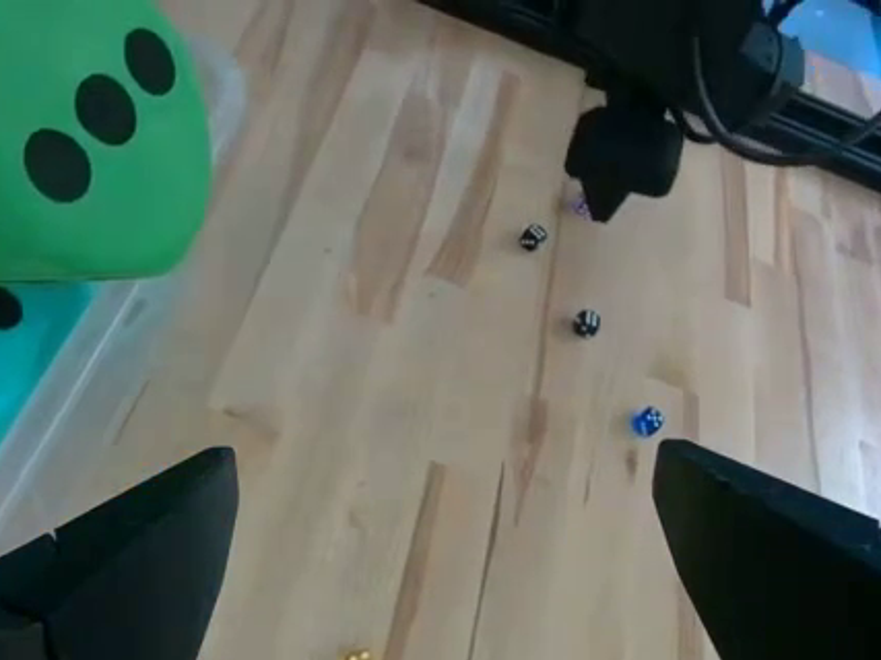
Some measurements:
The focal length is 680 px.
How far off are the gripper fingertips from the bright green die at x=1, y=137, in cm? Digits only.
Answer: 12.1
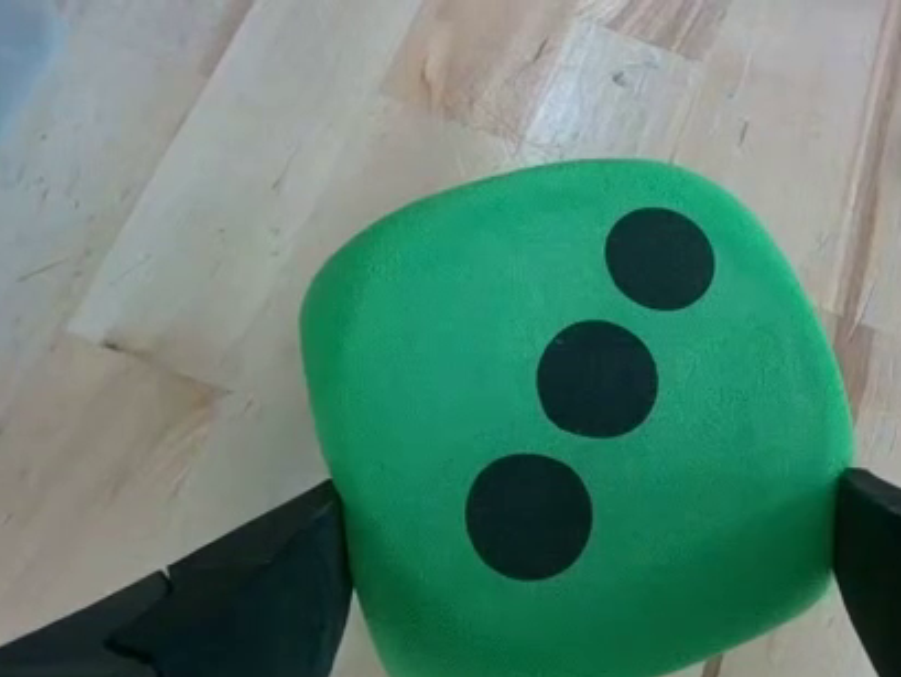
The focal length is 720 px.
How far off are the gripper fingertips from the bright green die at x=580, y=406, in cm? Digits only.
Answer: 1.9
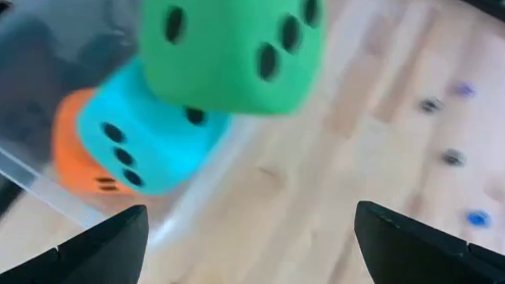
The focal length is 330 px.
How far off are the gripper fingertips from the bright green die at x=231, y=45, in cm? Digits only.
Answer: 7.7
